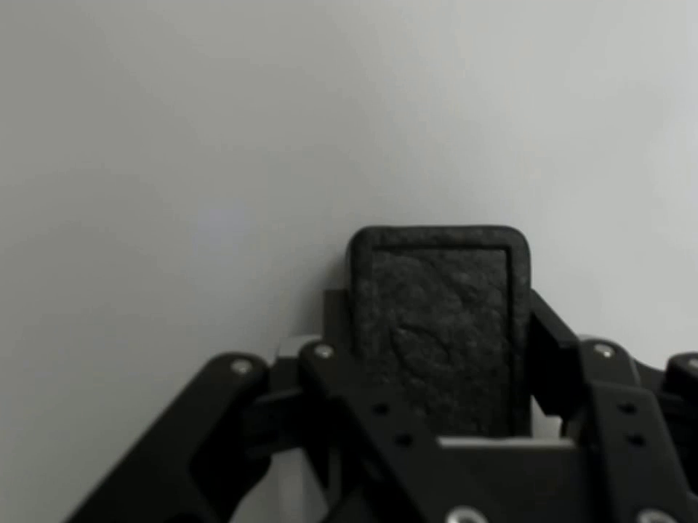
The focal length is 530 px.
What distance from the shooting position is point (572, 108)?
7.99 inches

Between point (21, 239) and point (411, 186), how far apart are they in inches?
6.38

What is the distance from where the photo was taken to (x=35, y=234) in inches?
8.56

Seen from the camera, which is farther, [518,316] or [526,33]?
[526,33]

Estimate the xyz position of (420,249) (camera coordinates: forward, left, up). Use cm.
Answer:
(15.3, -2.0, 0.3)

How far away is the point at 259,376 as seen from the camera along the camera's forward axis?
11.3 cm

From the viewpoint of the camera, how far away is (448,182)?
0.675 feet

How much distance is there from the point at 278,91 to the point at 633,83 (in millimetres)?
134

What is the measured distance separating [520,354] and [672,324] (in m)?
0.085

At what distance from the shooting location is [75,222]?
217mm

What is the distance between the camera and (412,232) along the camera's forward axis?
0.153m

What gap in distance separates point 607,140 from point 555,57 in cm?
3.7

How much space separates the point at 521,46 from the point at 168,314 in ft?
0.565

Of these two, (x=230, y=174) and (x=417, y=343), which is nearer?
(x=417, y=343)

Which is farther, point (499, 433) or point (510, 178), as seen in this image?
point (510, 178)

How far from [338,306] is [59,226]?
0.137 metres

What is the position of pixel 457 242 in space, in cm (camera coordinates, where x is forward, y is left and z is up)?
(15.2, -3.1, 0.5)

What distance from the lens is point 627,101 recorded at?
0.201 m

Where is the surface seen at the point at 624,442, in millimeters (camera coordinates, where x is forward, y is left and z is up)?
(88, -44, -29)

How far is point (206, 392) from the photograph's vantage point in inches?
4.16

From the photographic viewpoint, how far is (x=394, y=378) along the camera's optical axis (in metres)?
0.149
